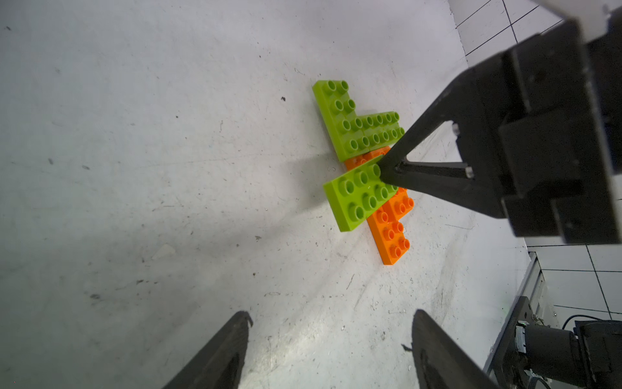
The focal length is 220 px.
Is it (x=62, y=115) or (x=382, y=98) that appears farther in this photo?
(x=382, y=98)

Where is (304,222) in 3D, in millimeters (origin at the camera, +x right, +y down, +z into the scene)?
(-11, 19, 159)

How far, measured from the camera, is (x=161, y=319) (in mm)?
101

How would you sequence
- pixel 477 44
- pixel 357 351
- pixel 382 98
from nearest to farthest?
pixel 357 351
pixel 382 98
pixel 477 44

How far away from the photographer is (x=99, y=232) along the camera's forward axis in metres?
0.09

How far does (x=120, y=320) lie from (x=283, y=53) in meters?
0.19

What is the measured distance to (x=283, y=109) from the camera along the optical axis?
0.554 feet

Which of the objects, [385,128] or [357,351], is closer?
[357,351]

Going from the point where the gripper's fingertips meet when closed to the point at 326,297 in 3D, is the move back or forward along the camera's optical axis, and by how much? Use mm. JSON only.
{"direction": "forward", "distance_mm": 61}

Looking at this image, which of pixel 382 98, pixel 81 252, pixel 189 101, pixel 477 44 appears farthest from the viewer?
pixel 477 44

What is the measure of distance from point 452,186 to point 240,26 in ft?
0.58

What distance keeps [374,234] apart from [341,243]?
1.45 inches

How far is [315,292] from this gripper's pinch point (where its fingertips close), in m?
0.06

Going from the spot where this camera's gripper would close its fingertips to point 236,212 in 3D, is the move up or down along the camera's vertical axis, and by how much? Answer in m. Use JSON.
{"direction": "up", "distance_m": 0.041}

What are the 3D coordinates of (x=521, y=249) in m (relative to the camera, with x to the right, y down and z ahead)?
(0.438, 0.110, 0.474)

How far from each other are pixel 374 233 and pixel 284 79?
144mm

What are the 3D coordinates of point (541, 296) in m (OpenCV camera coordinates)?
(0.477, 0.205, 0.468)

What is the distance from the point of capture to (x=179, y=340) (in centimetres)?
10.3

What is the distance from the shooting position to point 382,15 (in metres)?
0.31

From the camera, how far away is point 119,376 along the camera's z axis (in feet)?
0.29

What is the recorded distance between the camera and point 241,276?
4.94 inches

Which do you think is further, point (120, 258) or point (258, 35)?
point (258, 35)

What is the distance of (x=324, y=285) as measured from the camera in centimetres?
15.8

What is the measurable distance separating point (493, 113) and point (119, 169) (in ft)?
0.55

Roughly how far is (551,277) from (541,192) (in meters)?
0.64

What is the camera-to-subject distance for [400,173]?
14.8 cm

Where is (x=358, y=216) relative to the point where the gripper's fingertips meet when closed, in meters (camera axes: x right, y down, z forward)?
(0.025, -0.038, 0.043)
